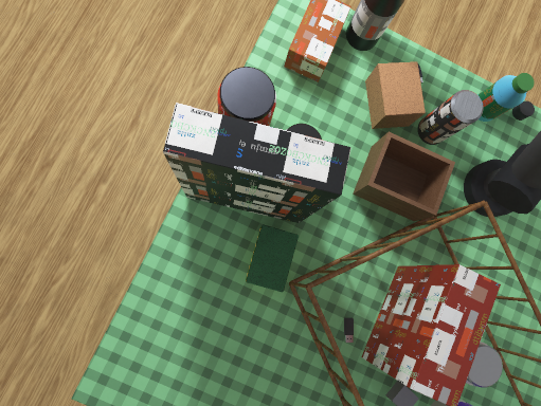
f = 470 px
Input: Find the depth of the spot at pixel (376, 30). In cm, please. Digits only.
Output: 76.5
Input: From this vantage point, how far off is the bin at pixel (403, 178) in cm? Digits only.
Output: 80.8
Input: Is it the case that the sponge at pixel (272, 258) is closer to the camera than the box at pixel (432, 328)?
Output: No.
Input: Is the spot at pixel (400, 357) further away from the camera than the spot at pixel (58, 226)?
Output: No.
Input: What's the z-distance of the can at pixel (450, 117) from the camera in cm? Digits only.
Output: 70.8
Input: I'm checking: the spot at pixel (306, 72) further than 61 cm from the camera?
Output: Yes.
